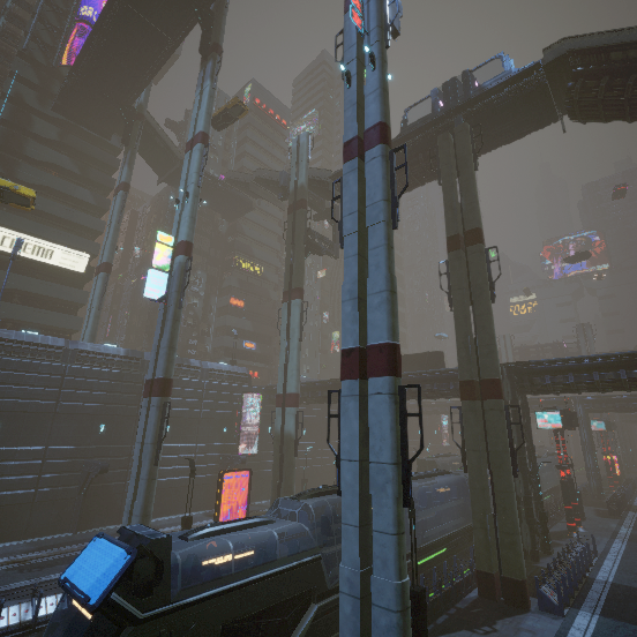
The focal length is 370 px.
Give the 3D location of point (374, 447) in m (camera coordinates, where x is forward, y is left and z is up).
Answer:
(11.37, -1.73, -3.91)

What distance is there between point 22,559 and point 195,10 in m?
40.6

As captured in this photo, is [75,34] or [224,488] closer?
[224,488]

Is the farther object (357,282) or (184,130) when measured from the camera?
(184,130)

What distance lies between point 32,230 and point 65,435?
23.4 m

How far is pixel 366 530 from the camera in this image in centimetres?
1139

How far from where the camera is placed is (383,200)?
44.0 ft

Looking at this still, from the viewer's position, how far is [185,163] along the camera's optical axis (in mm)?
27591

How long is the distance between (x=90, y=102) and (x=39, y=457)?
120 feet

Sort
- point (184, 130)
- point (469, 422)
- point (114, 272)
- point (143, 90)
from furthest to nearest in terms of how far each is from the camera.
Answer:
point (114, 272) → point (184, 130) → point (143, 90) → point (469, 422)

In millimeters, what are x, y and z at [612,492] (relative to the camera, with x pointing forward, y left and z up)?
(48892, -39406, -23162)

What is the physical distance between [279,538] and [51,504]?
1667 centimetres

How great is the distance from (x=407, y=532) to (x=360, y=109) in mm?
20087

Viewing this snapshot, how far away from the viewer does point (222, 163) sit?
6071 cm

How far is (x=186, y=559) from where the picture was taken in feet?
40.1

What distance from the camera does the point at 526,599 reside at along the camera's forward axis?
16542mm

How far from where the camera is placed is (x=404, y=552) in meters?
10.5

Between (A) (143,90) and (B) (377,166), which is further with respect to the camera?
(A) (143,90)

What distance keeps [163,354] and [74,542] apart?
1499 cm

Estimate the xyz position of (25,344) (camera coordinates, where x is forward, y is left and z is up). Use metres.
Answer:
(28.50, 21.83, -1.86)

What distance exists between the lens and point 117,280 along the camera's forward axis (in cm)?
7025

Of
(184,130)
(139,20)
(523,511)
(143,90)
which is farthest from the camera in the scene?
(184,130)

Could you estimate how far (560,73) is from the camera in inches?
919
